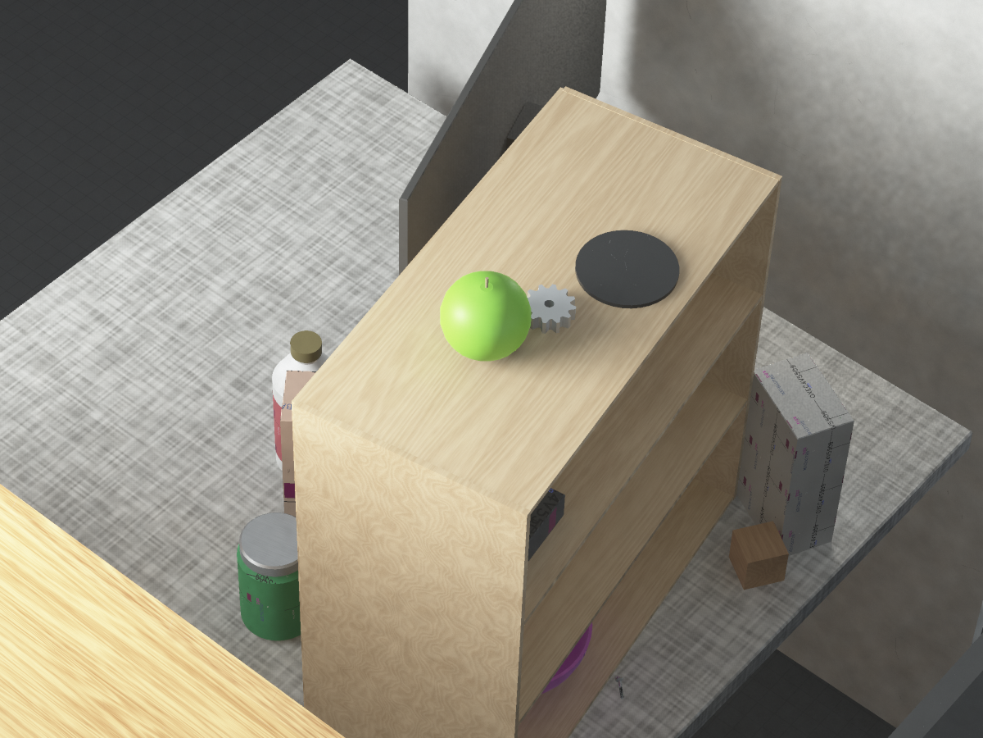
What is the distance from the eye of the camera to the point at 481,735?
2414mm

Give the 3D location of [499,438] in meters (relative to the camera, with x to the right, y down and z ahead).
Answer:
(0.006, 0.055, 2.215)

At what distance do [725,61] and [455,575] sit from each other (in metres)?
0.851

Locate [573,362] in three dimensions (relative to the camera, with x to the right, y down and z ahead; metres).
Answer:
(0.067, -0.005, 2.271)

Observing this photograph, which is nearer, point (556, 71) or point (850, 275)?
point (556, 71)

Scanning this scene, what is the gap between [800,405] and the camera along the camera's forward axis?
2589mm

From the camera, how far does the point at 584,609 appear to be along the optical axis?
2463 mm

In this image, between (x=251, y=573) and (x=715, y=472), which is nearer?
(x=251, y=573)

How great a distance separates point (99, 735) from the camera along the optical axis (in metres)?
2.195

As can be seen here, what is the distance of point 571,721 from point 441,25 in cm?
97.4

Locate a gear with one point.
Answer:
(550, 308)

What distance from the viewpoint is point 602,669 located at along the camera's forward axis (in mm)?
2597

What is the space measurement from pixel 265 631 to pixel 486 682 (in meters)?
0.323

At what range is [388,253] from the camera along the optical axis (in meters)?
2.956

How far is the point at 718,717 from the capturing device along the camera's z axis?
341.8cm

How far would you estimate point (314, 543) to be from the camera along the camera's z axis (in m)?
2.351

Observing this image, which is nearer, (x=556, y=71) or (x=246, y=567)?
(x=246, y=567)

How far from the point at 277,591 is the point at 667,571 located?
38.4 centimetres

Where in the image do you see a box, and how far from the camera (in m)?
[795,453], 2.577 m
